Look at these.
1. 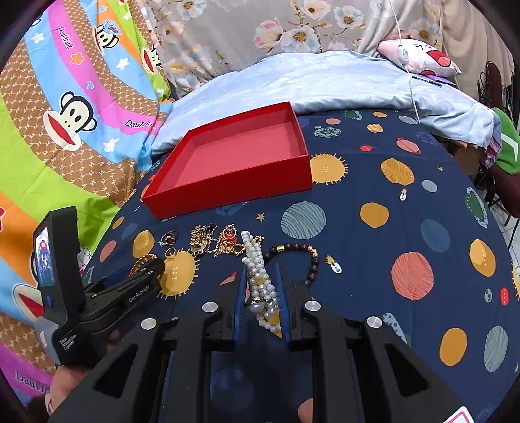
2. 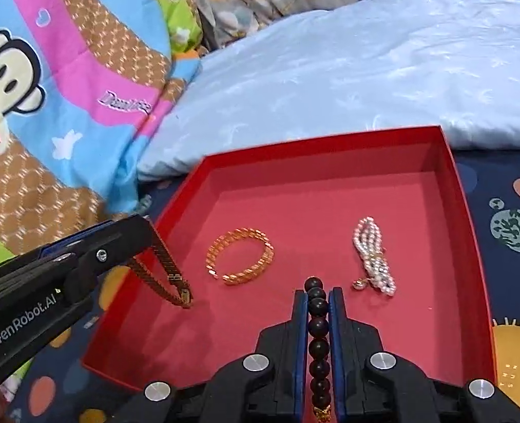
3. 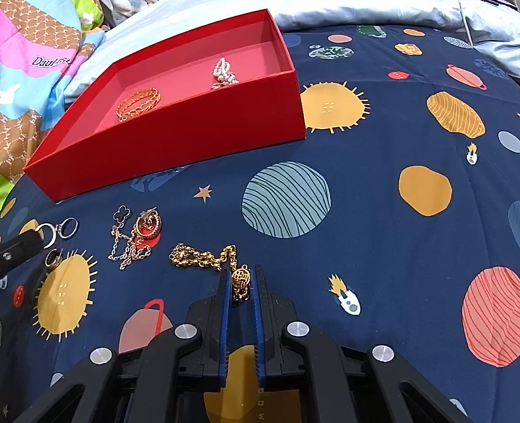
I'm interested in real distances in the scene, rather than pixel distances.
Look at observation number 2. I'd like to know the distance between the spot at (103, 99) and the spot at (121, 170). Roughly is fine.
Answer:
21 centimetres
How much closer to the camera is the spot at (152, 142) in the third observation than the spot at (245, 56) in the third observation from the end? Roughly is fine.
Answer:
71 centimetres
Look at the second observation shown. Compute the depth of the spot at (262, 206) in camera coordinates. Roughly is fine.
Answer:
31 centimetres
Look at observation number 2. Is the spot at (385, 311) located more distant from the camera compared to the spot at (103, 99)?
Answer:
no
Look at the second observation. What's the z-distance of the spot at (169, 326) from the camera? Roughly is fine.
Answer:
24 centimetres
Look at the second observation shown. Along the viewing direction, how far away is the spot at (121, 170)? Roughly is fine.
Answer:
42 centimetres
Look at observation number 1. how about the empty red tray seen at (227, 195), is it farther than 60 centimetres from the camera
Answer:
no
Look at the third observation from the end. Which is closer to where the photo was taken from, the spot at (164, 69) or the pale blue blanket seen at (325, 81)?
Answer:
the pale blue blanket seen at (325, 81)
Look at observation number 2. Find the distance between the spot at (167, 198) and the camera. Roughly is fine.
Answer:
40 centimetres
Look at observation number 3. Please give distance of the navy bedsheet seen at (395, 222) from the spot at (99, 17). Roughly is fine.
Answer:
112 centimetres
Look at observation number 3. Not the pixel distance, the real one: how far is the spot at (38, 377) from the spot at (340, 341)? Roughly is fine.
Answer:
18 centimetres
